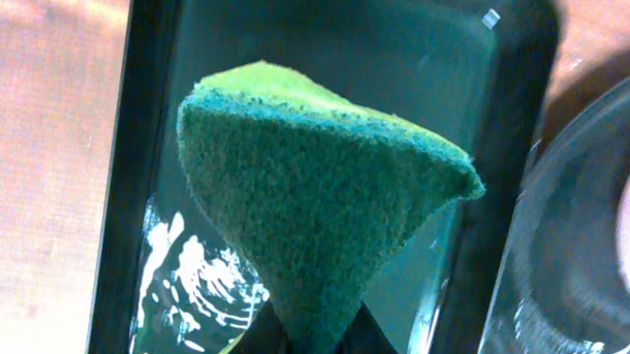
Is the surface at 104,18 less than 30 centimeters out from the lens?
Yes.

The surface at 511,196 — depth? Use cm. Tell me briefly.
The surface at 511,196 sits 16.9 centimeters from the camera.

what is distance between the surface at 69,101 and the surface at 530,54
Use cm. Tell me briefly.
The straight-line distance between the surface at 69,101 and the surface at 530,54 is 23.8 centimeters.

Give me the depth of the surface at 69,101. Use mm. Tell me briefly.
The surface at 69,101 appears at a camera distance of 171 millimeters.

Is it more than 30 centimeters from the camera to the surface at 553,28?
No.

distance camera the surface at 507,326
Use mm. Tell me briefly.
The range from the camera to the surface at 507,326 is 219 millimeters.

